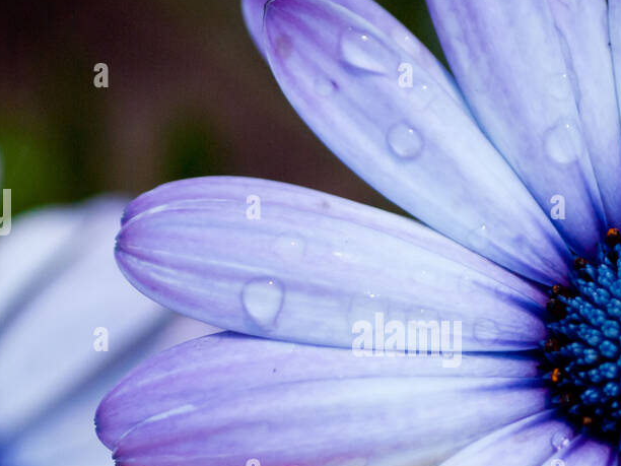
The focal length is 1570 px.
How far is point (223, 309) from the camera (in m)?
0.090
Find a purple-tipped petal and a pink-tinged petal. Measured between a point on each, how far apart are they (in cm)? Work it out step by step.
Purple-tipped petal: at (270, 368), depth ≈ 9.1 cm
Pink-tinged petal: at (320, 430), depth ≈ 9.0 cm
Gap in the image plane ≈ 0.5 cm
Depth gap = 9.1 − 9.0 = 0.1 cm
Total distance = √(gap in the image plane² + depth gap²) = √(0.5² + 0.1²) = 0.5 cm
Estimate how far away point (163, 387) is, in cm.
9.0
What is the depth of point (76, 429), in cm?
11.2
